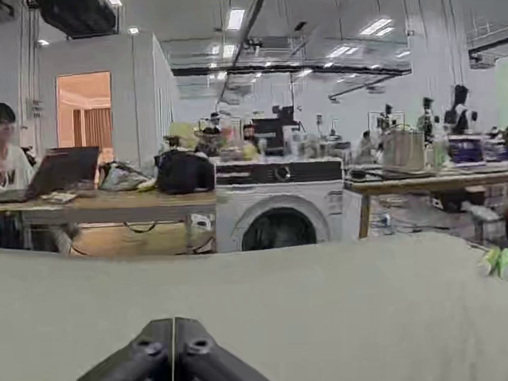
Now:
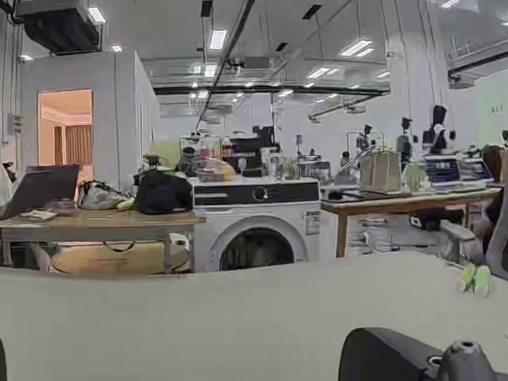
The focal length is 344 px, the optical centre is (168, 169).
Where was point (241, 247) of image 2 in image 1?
[263, 227]
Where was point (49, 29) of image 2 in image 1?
[65, 13]
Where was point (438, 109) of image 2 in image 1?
[459, 89]
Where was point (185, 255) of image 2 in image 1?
[207, 235]
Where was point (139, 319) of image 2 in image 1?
[161, 300]
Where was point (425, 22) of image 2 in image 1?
[445, 0]
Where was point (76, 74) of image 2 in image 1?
[94, 57]
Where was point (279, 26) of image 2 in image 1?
[297, 5]
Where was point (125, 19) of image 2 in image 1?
[141, 1]
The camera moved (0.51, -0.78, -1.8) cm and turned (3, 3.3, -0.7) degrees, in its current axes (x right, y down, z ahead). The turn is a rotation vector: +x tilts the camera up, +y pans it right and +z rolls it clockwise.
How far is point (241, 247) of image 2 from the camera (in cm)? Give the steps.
In image 1: (263, 227)
Lens distortion: small
With the camera's turn undone = (263, 227) rotated by (-3, -3.3, 0.7) degrees = (242, 246)
Disparity in x = 242 - 241 = 1 px, too small to triangulate
Depth ≈ 150.6 cm
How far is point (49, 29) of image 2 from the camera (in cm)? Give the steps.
In image 1: (65, 13)
Lens distortion: too large to triangulate
Depth ≈ 523.3 cm
